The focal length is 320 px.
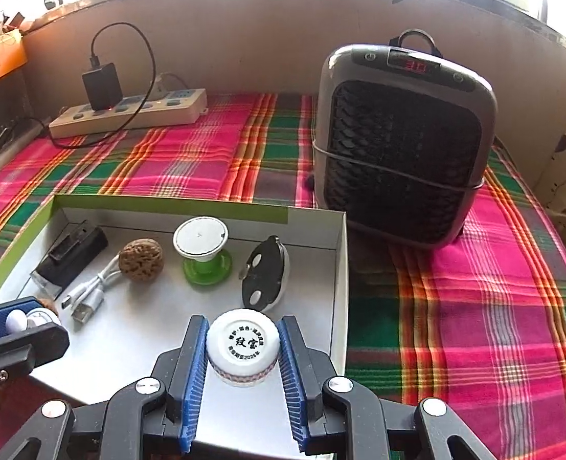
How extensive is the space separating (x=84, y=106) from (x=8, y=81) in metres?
0.194

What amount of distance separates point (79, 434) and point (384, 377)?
151 mm

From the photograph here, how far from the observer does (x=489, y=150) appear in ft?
0.518

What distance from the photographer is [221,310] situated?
0.184 meters

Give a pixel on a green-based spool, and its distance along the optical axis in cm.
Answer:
(202, 250), 17.7 cm

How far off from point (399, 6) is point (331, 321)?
1.387 ft

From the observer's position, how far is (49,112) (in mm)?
469

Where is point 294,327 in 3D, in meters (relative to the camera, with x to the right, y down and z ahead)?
(0.005, 0.035, 0.110)

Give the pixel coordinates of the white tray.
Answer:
(339, 261)

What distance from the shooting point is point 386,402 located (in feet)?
0.250

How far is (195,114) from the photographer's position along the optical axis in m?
0.381

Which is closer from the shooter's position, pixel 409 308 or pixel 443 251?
pixel 409 308

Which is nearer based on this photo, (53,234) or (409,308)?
(409,308)

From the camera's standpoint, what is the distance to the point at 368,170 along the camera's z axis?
0.630 feet

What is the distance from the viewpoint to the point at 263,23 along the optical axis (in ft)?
1.259

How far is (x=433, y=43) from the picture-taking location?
0.176 m

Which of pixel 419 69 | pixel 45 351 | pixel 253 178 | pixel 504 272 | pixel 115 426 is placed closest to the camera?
pixel 115 426

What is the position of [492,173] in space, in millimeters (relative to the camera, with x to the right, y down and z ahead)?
(260, -72, 321)

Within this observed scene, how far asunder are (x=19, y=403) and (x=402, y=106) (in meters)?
0.295
